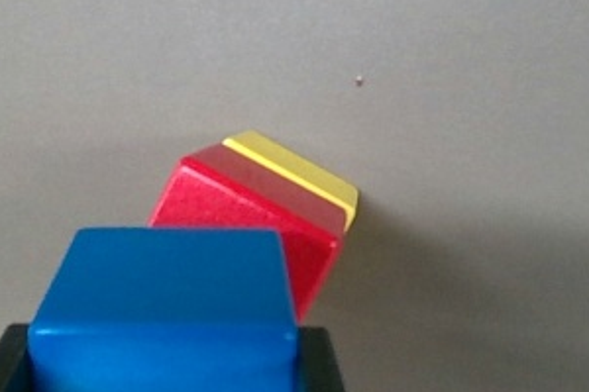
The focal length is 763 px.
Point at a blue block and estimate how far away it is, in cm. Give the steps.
Pixel: (164, 327)
Endpoints: (33, 385), (295, 385)
Size in the image = 295 - 33 = 262 px
Actual size ≈ 4.7 cm
Distance = focal length × actual size / size in the image = 763 × 4.7 / 262 = 13.7 cm
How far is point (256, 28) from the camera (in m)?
0.299
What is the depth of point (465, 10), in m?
0.284
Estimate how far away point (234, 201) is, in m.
0.200
